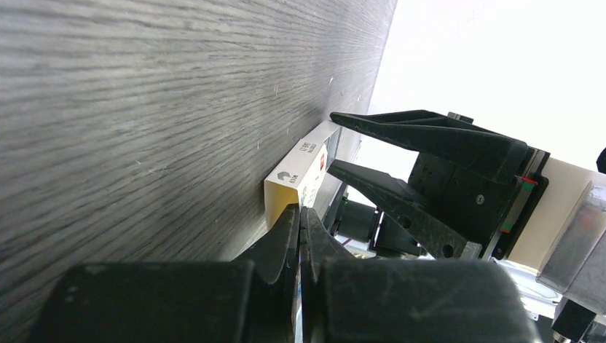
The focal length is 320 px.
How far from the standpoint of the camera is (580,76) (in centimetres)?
61.6

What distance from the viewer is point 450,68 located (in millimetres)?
675

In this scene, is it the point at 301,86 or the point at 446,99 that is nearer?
the point at 301,86

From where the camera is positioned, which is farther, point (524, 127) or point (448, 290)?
point (524, 127)

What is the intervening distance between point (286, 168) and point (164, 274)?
0.379 feet

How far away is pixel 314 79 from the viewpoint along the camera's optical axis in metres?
0.173

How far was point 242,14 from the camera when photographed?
0.083m

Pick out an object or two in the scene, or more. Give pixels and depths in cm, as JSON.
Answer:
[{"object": "box", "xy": [304, 161], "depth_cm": 15.7}]

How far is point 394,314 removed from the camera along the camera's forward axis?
0.100 feet

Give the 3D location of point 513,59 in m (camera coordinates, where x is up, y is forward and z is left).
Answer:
(0.230, 0.639, -0.431)

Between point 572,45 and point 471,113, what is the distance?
208 mm

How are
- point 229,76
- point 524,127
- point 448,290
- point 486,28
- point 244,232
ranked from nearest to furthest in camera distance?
point 448,290 → point 229,76 → point 244,232 → point 486,28 → point 524,127

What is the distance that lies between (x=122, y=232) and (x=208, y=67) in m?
0.041

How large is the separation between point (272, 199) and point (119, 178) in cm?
8.6

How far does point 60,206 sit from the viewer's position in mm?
48

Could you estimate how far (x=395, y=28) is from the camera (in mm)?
672

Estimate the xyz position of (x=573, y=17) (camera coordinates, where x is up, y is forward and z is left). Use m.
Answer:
(0.291, 0.590, -0.512)

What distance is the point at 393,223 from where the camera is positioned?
484 millimetres
